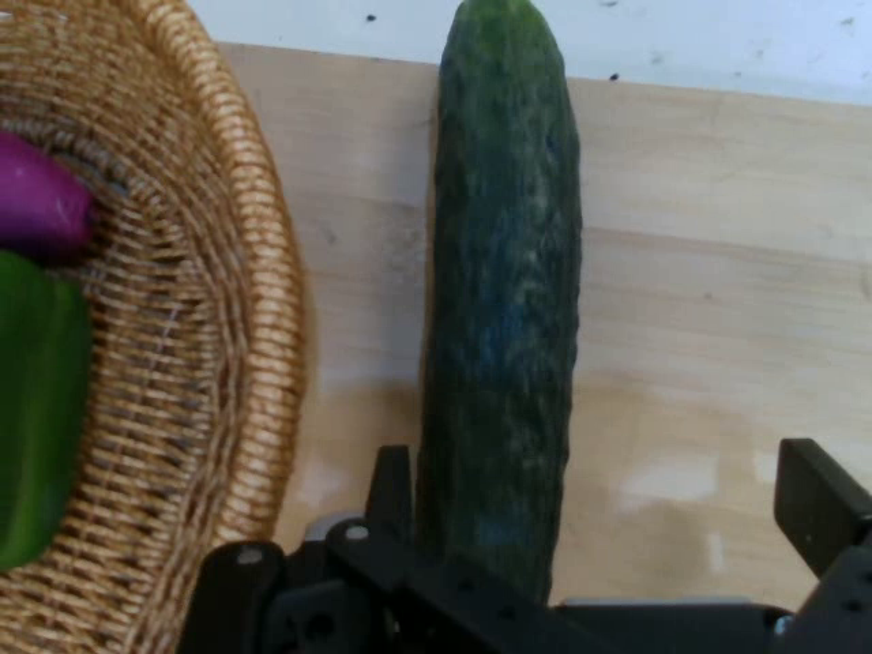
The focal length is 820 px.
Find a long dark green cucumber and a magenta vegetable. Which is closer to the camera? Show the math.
Long dark green cucumber: pixel (504, 300), depth ≈ 18.6 cm
Magenta vegetable: pixel (40, 210), depth ≈ 22.2 cm
Comparison: 18.6 < 22.2
Closer: long dark green cucumber
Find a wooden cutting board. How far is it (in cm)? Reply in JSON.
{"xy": [709, 271], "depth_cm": 23.3}
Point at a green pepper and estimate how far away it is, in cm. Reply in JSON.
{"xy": [34, 409], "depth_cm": 20.8}
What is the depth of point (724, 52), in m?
0.251
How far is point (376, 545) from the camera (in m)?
0.123
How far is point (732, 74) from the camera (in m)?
0.250
